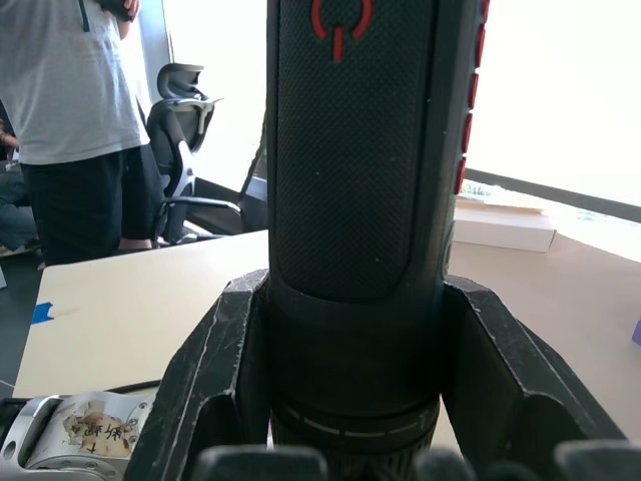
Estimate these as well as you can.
the spot at x=294, y=61 observed depth = 59 mm
the spot at x=585, y=410 depth (from camera) = 55 mm
distance between the spot at x=323, y=31 and the spot at x=585, y=410 = 65 mm
range to the spot at x=188, y=366 = 61 mm
